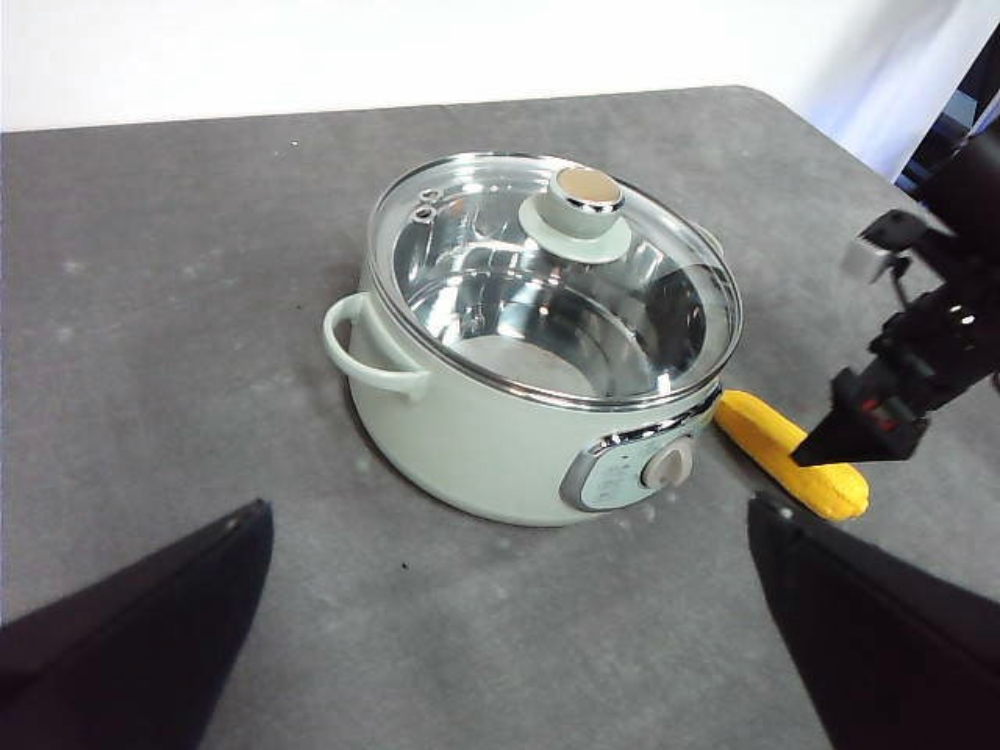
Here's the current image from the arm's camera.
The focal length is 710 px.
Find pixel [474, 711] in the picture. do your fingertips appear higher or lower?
higher
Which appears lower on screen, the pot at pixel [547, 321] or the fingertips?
the fingertips
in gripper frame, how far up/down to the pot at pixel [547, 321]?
85mm down
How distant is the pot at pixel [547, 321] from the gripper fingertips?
440mm
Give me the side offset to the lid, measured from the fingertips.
19mm to the right
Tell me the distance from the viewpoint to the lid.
532mm
